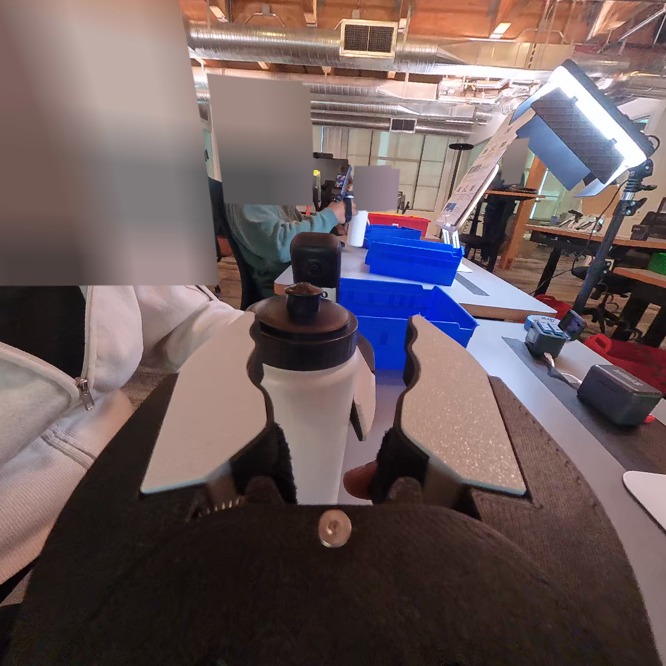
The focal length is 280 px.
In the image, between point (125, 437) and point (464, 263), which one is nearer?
point (125, 437)

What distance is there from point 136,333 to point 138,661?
0.359 m

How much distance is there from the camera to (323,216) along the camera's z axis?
1034mm

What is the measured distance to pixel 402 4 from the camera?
3502 mm

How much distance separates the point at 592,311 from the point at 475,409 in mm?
3438

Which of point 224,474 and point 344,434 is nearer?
point 224,474

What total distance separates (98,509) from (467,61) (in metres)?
5.262

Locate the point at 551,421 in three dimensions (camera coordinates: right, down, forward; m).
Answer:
(0.314, 0.127, 0.406)

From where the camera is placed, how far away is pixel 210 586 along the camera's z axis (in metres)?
0.043

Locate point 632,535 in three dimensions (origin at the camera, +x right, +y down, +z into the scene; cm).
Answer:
(28.5, 19.2, 26.9)

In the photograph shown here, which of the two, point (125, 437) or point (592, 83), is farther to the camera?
point (592, 83)

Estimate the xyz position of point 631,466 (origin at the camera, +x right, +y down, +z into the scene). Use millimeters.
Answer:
(362, 162, 344)

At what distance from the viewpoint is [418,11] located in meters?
3.821

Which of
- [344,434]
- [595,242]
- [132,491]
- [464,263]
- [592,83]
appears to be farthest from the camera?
[595,242]

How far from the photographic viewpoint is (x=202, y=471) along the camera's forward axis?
63 millimetres

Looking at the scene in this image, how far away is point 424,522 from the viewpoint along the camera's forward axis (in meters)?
0.051

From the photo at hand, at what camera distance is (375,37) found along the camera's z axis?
3491mm

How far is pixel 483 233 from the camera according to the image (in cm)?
429.5

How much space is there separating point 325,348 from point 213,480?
8.6 cm

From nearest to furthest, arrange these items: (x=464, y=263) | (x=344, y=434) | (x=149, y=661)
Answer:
(x=149, y=661) < (x=344, y=434) < (x=464, y=263)

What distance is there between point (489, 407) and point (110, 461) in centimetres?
9.6

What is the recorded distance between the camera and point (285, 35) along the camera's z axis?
3.592 meters

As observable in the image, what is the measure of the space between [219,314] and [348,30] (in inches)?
187.87
